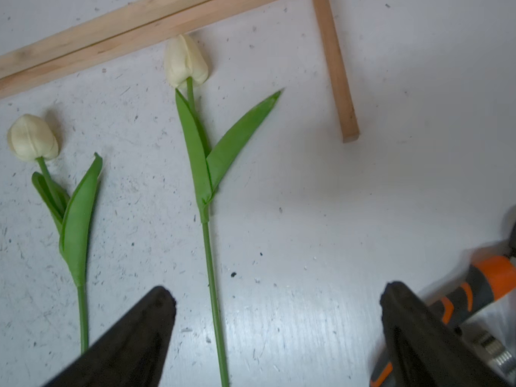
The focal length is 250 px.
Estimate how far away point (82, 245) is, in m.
0.243
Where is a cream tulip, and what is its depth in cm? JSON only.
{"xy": [184, 64], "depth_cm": 22.1}
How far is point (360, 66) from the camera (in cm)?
20.9
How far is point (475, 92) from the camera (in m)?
0.189
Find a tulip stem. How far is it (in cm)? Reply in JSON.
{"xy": [81, 288], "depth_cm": 24.2}
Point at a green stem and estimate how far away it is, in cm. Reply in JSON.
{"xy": [204, 225], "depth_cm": 21.6}
